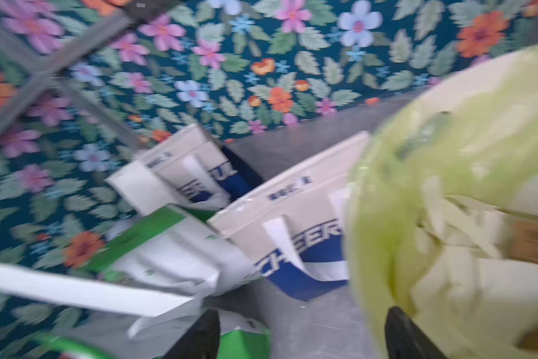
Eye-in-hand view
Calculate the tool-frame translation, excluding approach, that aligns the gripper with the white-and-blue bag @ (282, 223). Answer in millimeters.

It's 18 mm left and 65 mm down.

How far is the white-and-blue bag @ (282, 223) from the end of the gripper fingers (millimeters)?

176 mm, roughly.

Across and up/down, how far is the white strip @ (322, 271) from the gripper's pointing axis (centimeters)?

It's 3.7 cm right and 15.9 cm down in the gripper's frame.

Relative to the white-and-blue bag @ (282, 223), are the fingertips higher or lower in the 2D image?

In the 2D image, the fingertips appear lower than the white-and-blue bag @ (282, 223).

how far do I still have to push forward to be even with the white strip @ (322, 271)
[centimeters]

Roughly 18.7 cm.

